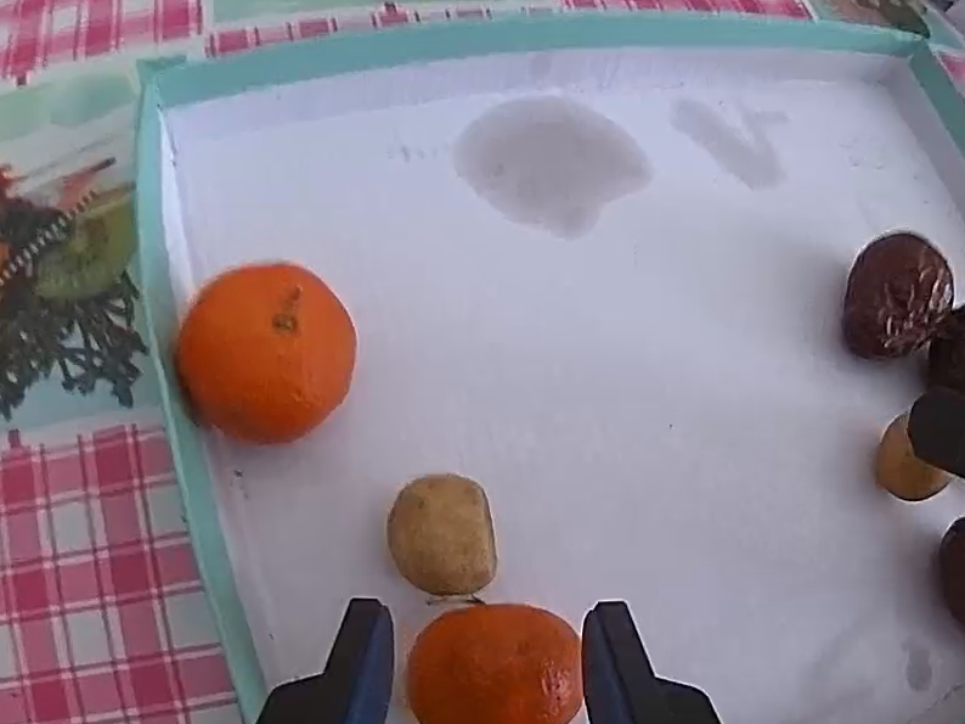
(1) Coming at the larger orange at (265, 352) from the side opposite the small tan round fruit at (444, 533): is that the left or right in the camera image?
Solution: left
(2) Between the larger orange at (265, 352) and the image centre, which has the larger pixel x-coordinate, the centre or the object?
Solution: the centre
